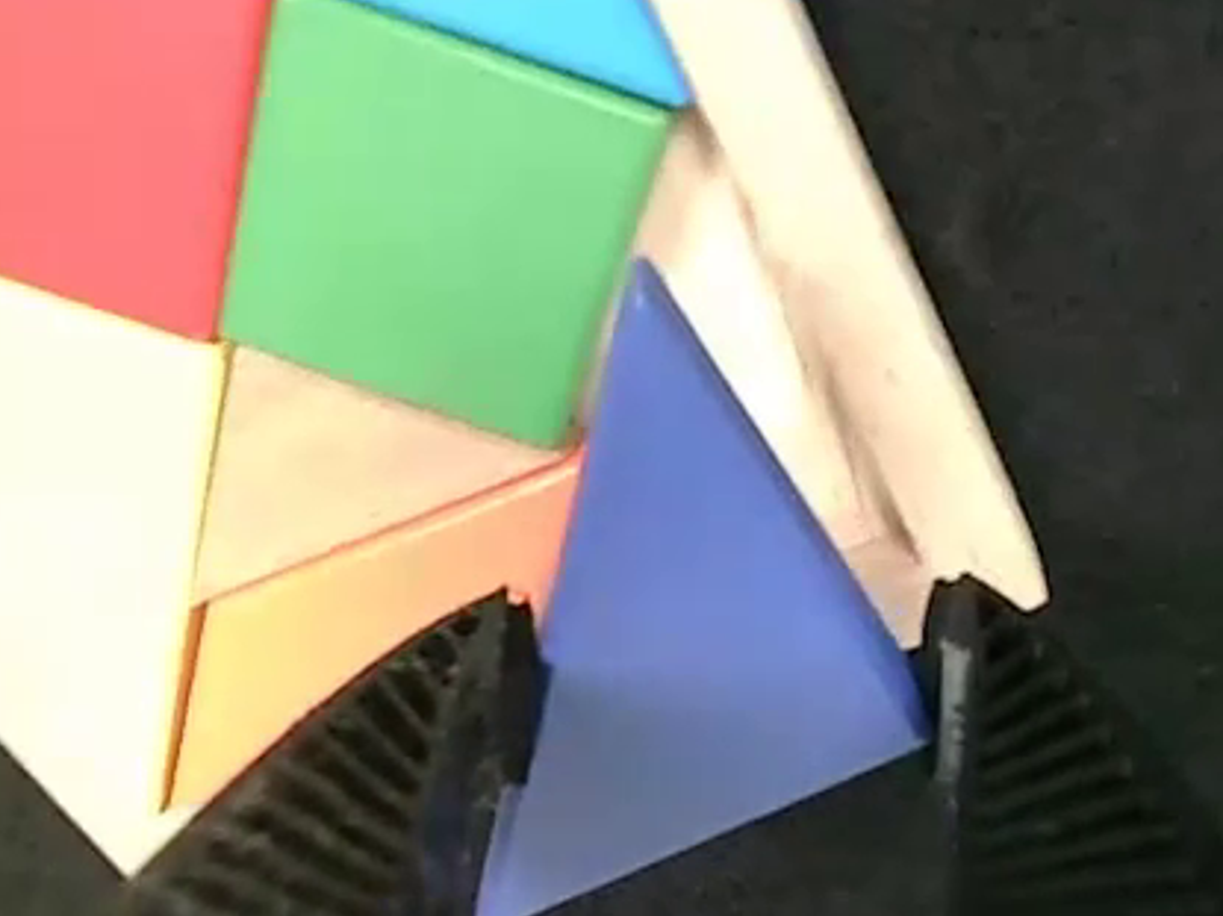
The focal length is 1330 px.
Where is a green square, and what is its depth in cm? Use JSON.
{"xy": [440, 210], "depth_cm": 12.2}
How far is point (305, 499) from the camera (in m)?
0.140
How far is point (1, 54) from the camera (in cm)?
12.1
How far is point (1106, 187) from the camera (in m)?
0.125
